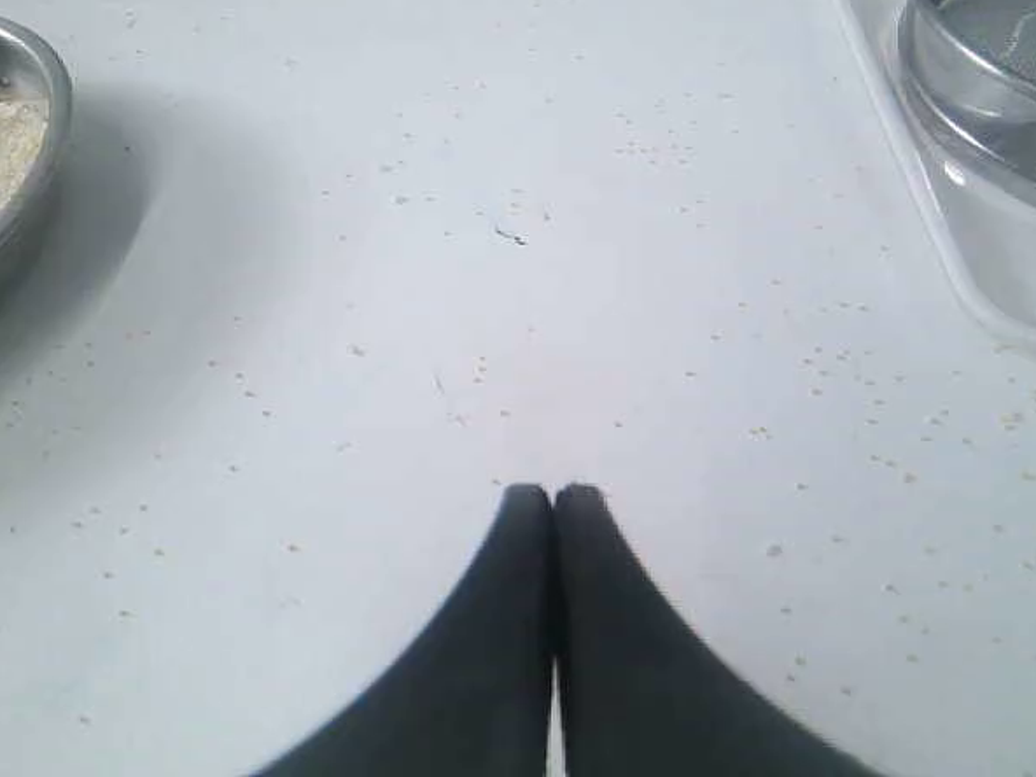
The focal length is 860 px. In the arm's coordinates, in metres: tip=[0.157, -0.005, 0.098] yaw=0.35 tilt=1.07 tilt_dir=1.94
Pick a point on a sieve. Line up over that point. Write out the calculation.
Sieve: pixel (1015, 42)
Where the gripper would land: (557, 767)
Gap right in the picture ~ 0.198 m
Gap up in the picture ~ 0.279 m
Picture right, in the arm's axes = (cos(yaw), sin(yaw)) = (cos(0.35), sin(0.35)) = (0.939, 0.343)
Picture up, in the arm's axes = (-sin(yaw), cos(yaw)) = (-0.343, 0.939)
Move = gap right * picture right + gap up * picture up = 0.198 * (0.939, 0.343) + 0.279 * (-0.343, 0.939) = (0.090, 0.330) m
New position = tip + move = (0.157, -0.005) + (0.090, 0.330) = (0.247, 0.325) m
Length of the move = sqrt(0.090**2 + 0.330**2) = 0.342 m
Lined up already (within 0.02 m)? 0.342 >= 0.02, so no
